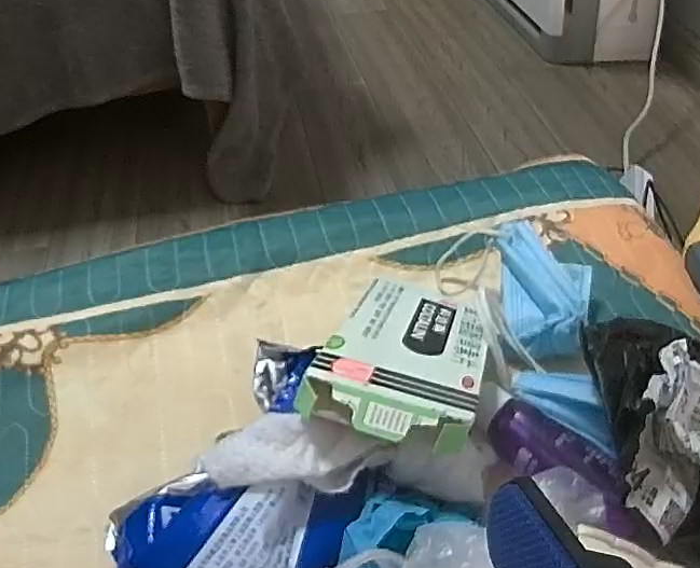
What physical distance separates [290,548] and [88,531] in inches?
4.30

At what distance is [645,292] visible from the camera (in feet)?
1.244

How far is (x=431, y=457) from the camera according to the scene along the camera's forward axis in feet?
0.907

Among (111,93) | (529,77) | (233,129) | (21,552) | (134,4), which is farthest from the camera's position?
(529,77)

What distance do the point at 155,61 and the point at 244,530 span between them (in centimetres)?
61.6

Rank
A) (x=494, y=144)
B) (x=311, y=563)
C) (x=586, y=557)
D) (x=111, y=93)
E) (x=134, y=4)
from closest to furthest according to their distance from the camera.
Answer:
(x=586, y=557), (x=311, y=563), (x=134, y=4), (x=111, y=93), (x=494, y=144)

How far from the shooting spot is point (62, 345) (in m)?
0.357

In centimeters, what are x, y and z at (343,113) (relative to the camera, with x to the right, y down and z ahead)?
(-0.5, -25.3, 97.0)

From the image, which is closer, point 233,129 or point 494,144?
point 233,129

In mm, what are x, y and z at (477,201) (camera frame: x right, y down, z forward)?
(84, -54, 426)

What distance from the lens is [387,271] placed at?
1.304 feet

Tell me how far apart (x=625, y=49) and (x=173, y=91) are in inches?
31.46

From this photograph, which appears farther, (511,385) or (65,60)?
(65,60)

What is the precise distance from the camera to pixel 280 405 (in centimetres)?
28.6

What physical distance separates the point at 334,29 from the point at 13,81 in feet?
2.171

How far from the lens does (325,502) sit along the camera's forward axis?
0.274m

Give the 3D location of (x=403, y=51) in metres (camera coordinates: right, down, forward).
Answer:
(0.105, -0.407, 1.119)

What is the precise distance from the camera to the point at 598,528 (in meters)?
0.256

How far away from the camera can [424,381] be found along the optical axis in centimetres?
27.0

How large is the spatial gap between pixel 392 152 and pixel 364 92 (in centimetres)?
17.4

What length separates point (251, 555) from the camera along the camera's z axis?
9.19 inches

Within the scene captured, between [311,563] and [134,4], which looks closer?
[311,563]

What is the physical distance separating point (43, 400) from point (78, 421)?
0.091 feet
